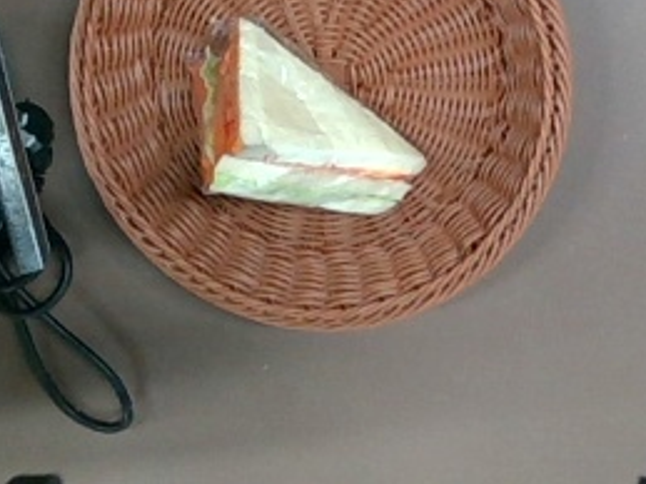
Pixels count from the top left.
To retreat from the basket at <440, 38>, should a gripper at the image's centre head right or left in the picture?
1. left
2. right

1

Which would be harder to squeeze onto a nearly full shelf, the basket at <440, 38> or the sandwich?
1. the sandwich
2. the basket

2

If one were laid flat on top of the other, which could end up completely hidden from above, the sandwich or the basket at <440, 38>?
1. the sandwich
2. the basket

1

